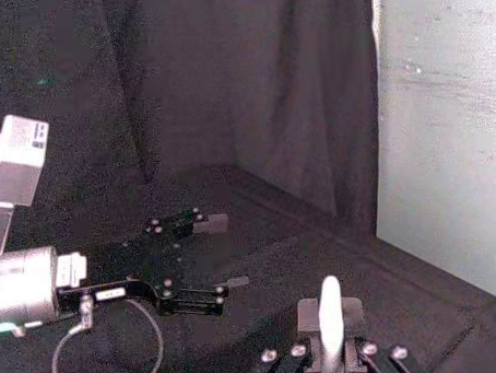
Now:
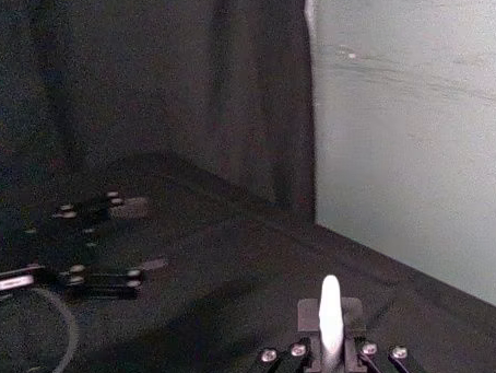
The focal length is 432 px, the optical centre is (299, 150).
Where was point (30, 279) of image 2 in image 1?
[124, 291]
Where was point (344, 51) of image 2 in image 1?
[411, 66]
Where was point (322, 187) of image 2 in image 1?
[383, 200]
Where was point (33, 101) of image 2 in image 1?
[113, 114]
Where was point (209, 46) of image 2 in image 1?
[275, 60]
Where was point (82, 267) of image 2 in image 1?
[171, 281]
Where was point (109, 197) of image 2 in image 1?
[193, 213]
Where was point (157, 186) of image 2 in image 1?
[226, 197]
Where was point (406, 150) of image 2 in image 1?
[474, 166]
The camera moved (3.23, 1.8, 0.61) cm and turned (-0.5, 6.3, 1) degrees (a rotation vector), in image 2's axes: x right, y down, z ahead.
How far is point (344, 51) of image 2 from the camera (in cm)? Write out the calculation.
Same point in image 1: (411, 66)
Lens distortion: small
With the camera's turn undone = (411, 66) rotated by (0.5, -6.3, -1) degrees = (360, 62)
Disparity in x = 360 - 344 = 16 px
Pixels from centre = 360 - 299 = 61 px
Depth = (focal length * move right - pixels from centre * move ahead) / disparity = (432 * 3.23 - 61 * 0.61) / 16 = (1395.36 - 37.21) / 16 = 1358.15 / 16 = 84.9 cm
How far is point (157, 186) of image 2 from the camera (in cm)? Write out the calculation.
Same point in image 1: (226, 197)
Lens distortion: small
With the camera's turn undone = (226, 197) rotated by (0.5, -6.3, -1) degrees = (177, 196)
Disparity in x = 177 - 157 = 20 px
Pixels from centre = 177 - 299 = -122 px
Depth = (focal length * move right - pixels from centre * move ahead) / disparity = (432 * 3.23 - (-122) * 0.61) / 20 = (1395.36 - (-74.42)) / 20 = 1469.78 / 20 = 73.5 cm
